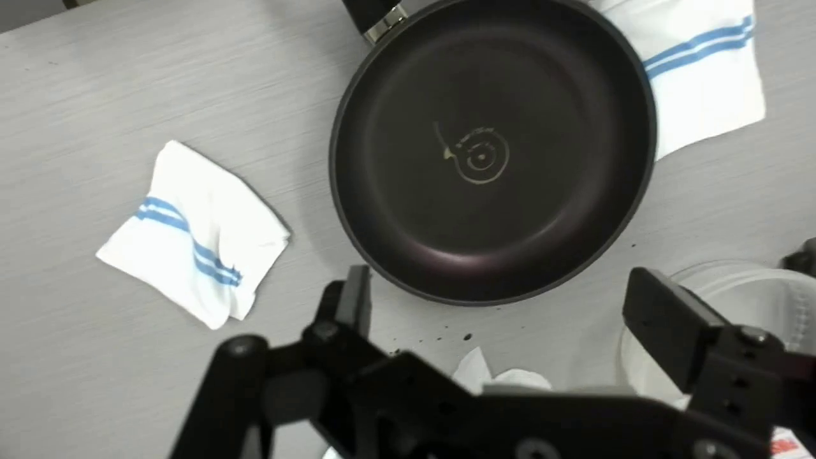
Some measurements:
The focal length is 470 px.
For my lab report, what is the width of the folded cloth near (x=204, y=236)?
Width-wise, the folded cloth near (x=204, y=236) comes in at 14.0 cm.
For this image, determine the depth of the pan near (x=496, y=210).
The depth of the pan near (x=496, y=210) is 49.9 cm.
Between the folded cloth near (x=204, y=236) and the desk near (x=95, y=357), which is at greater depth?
Measured from the camera, the farther of the folded cloth near (x=204, y=236) and the desk near (x=95, y=357) is the desk.
